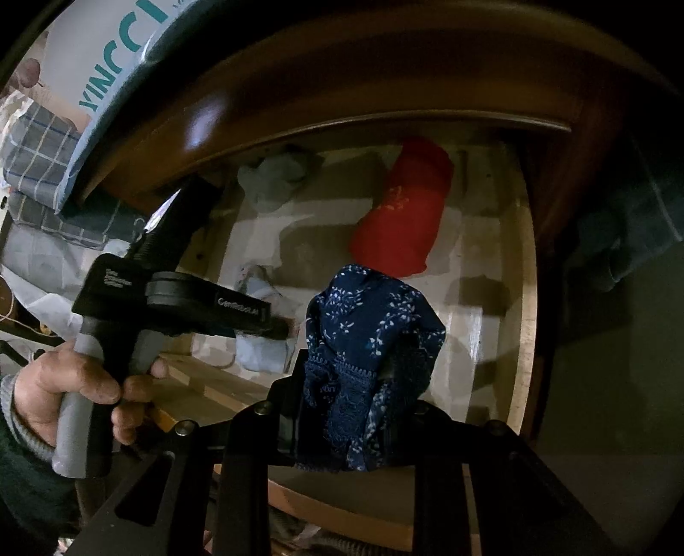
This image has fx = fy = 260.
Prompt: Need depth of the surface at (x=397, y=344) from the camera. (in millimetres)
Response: 83

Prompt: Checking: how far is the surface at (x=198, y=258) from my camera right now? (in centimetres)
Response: 30.8

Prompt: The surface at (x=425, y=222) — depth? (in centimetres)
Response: 18.5

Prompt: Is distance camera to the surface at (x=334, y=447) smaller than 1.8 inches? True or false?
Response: false

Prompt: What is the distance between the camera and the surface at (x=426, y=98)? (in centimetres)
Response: 8.8

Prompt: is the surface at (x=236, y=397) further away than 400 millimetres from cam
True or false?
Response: false

